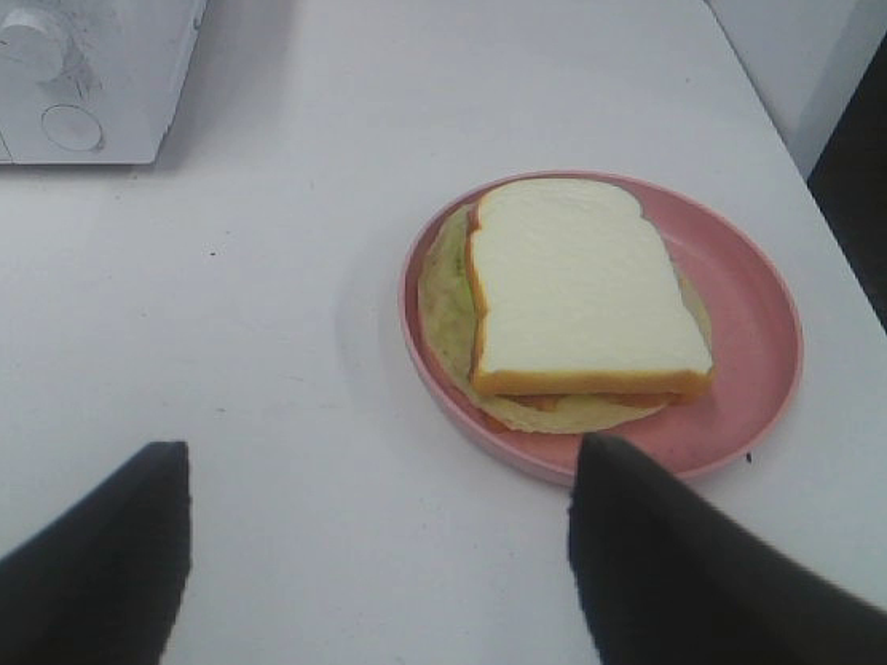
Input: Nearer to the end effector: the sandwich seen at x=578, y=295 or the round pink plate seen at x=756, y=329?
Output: the sandwich
